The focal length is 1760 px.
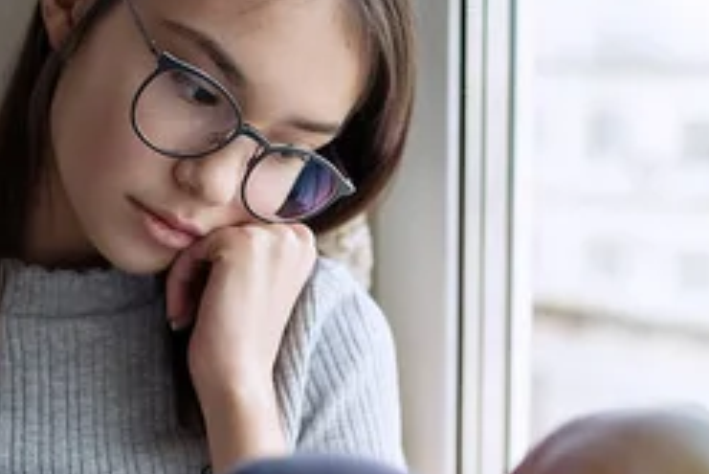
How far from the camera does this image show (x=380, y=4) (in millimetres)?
1003

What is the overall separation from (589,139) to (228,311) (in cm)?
30

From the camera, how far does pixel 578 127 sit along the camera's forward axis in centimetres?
117

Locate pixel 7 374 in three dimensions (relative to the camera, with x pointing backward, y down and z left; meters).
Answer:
(-1.02, 0.08, 0.20)

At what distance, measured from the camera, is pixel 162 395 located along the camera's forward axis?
1.04 metres

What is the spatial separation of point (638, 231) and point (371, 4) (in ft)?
0.88

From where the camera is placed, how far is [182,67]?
0.93 metres

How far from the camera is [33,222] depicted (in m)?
1.07

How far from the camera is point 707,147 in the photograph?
3.60ft

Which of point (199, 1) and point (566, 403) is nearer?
point (199, 1)

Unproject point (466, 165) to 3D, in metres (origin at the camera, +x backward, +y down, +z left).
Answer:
(-1.20, -0.05, -0.08)

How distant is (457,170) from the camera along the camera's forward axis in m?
1.20

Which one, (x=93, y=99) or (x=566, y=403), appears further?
(x=566, y=403)

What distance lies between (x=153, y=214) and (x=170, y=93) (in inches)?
2.9

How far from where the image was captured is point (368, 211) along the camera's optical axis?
3.86ft

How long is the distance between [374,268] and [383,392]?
0.17m

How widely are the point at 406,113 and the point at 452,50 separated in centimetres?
15

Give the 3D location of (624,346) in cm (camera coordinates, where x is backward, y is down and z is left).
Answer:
(-118, 7, -18)

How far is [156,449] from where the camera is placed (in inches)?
40.5

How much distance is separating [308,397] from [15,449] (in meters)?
0.17
